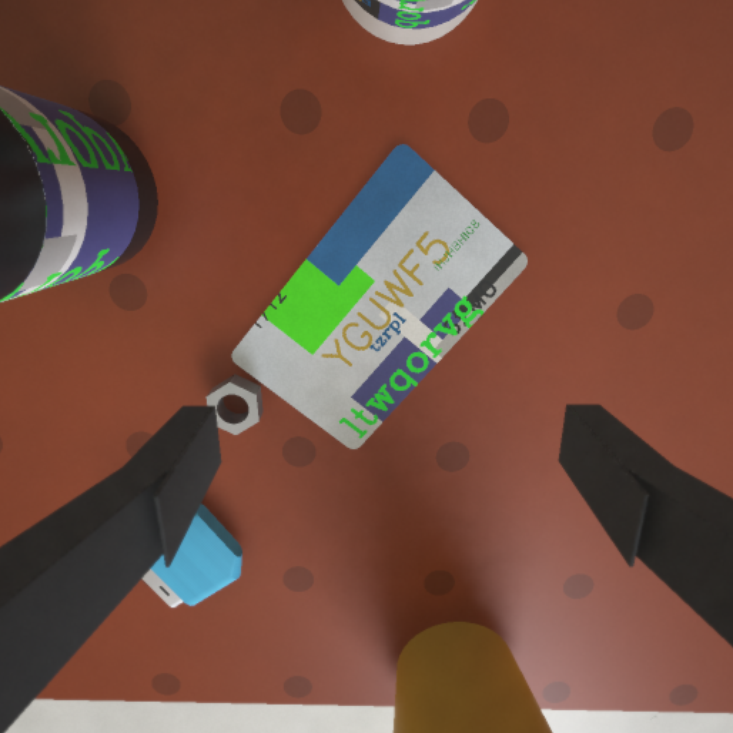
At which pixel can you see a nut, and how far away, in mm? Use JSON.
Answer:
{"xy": [230, 417], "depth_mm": 175}

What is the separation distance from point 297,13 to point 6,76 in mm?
83

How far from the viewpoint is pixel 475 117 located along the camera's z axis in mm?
152

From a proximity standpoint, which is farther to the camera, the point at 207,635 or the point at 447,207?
the point at 207,635

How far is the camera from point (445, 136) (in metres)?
0.154

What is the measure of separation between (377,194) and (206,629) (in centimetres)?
17.6

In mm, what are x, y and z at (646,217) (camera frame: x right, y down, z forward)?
(85, -46, 162)

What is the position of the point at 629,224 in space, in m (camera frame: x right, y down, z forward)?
(0.080, -0.044, 0.163)

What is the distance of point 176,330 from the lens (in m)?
0.170

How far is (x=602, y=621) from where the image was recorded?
0.690 feet

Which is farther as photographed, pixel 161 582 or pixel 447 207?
pixel 161 582

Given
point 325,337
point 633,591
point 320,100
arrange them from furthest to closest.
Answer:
point 633,591, point 325,337, point 320,100

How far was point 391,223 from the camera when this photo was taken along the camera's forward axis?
0.160 metres

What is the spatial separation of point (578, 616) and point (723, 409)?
96mm

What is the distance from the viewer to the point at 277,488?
189 mm

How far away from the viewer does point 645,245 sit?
165 mm

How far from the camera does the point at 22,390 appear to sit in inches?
6.88

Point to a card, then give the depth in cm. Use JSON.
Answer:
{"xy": [380, 300], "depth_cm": 16.7}

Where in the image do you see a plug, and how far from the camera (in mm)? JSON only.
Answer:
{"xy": [197, 564], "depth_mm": 186}

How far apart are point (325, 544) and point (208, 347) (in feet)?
0.277
